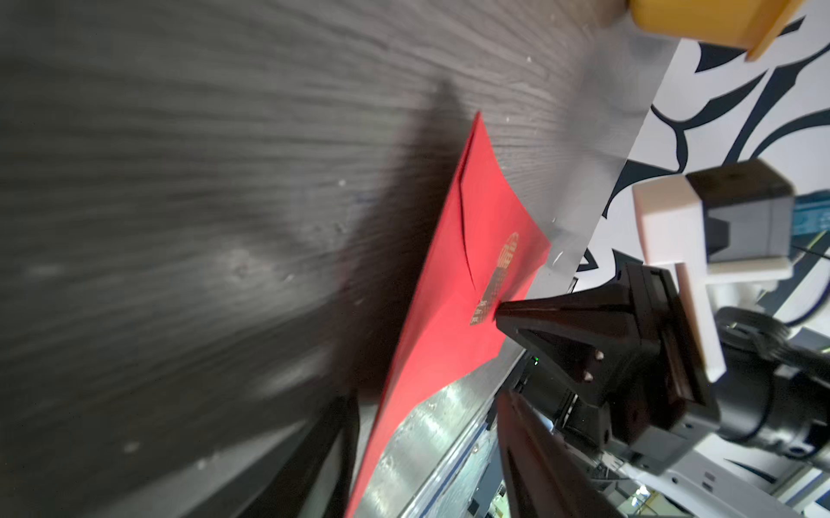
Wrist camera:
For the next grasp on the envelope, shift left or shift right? right
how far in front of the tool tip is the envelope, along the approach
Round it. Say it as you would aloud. two inches
